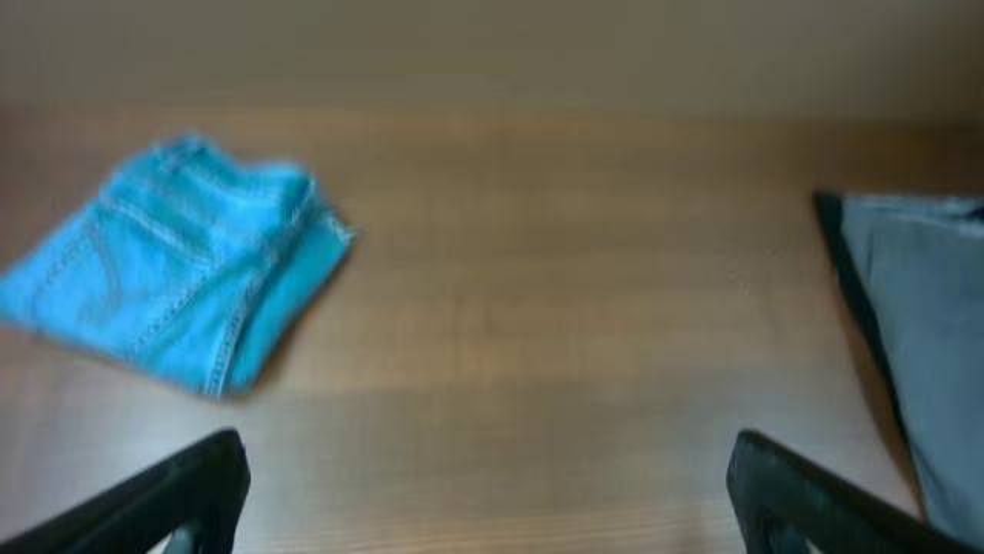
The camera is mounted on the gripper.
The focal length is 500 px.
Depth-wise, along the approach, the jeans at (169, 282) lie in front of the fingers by 32 cm.
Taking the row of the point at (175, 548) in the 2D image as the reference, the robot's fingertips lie above it.
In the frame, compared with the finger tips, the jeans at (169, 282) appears higher.
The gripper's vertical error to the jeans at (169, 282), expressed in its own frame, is 12 cm down.
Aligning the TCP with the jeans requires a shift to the left.
